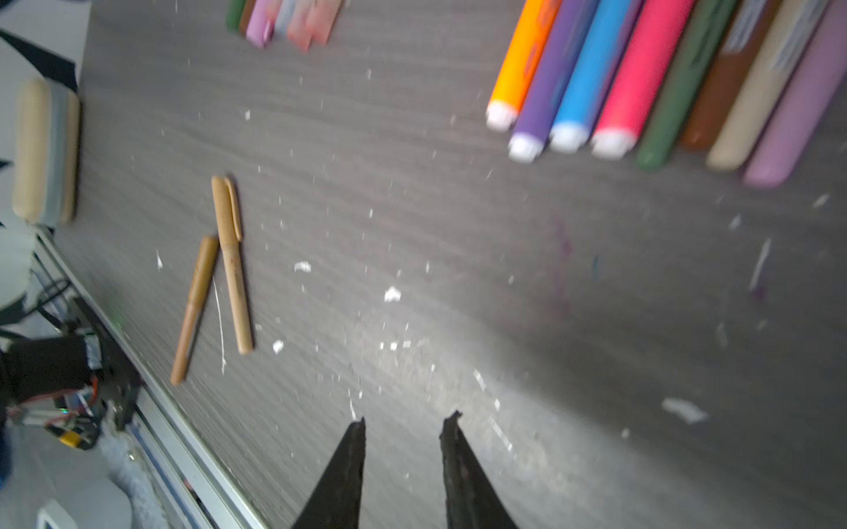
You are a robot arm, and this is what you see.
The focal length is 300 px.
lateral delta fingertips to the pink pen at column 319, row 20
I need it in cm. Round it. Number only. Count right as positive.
-5
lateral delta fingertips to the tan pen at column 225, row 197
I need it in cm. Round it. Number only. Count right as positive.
-14
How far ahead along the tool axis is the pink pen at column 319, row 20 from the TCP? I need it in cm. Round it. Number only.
18
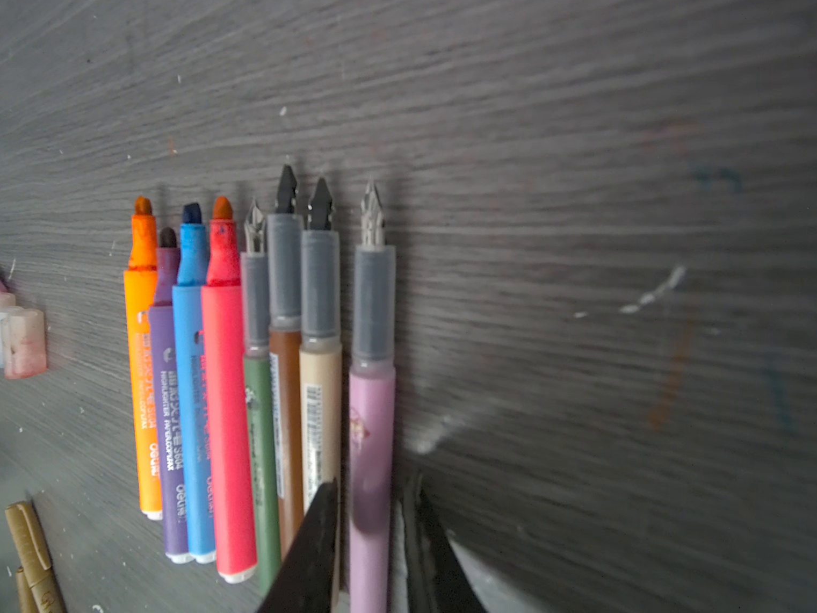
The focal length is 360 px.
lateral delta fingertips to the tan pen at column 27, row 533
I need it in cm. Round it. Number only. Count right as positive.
-25
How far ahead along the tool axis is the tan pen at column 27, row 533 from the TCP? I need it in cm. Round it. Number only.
10
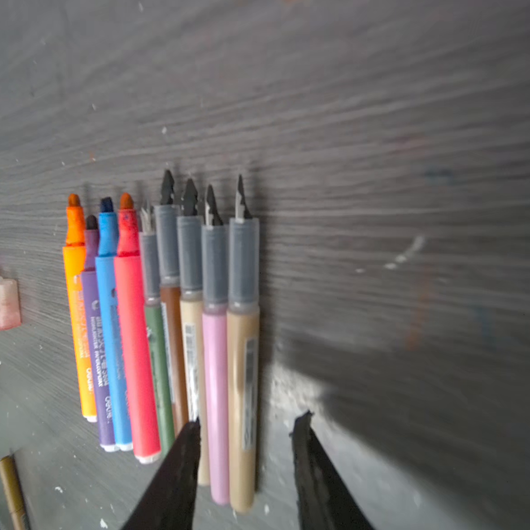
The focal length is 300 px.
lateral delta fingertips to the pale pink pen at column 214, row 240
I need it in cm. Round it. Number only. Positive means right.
-1
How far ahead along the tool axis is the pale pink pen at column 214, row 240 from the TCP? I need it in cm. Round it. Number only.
4
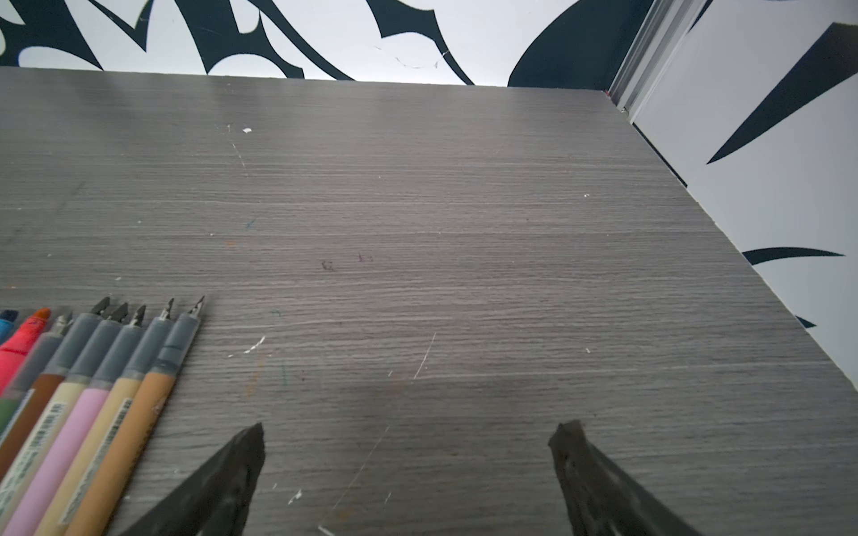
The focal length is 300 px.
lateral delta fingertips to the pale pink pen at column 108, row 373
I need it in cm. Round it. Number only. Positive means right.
-14
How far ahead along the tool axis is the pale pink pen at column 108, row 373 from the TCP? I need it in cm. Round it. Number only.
5
